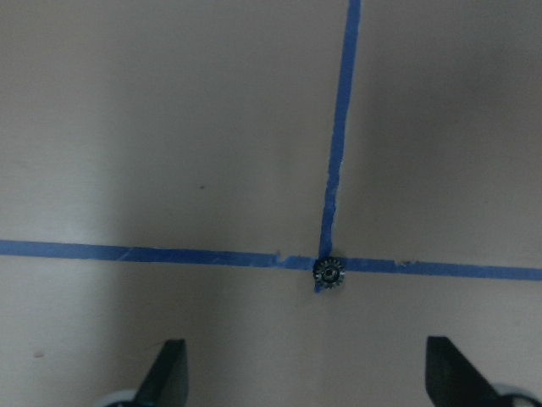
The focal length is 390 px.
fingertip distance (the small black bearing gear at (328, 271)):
0.127 meters
